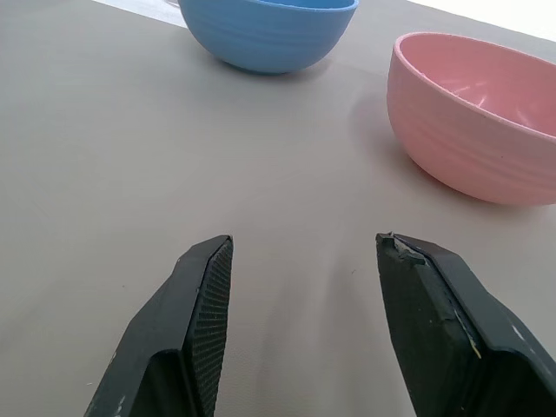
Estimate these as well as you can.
Along the viewing direction, how far away is the spot at (x=398, y=77), in inches?

6.8

Is the spot at (x=58, y=321) further back in the scene than the spot at (x=155, y=161)? (yes/no)

No

Which of the spot at (x=312, y=384) and the spot at (x=462, y=128) is the camera farther from?

spot at (x=462, y=128)

Checking: how far is the spot at (x=180, y=300) from my camera right now, in inches?

2.6

I want to know how far the spot at (x=155, y=161) is from the spot at (x=312, y=384). Answer in inches.

5.0

Work out how far the spot at (x=157, y=34) is from the camera's viewpoint. Answer in inches.

11.4

